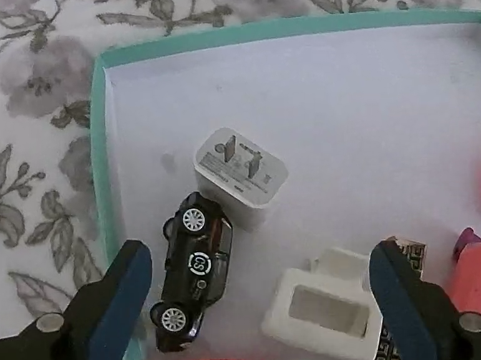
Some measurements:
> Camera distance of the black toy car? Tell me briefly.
I'd estimate 16.1 cm.
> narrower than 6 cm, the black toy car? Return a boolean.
true
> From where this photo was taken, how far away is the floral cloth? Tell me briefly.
It's about 25.2 cm away.
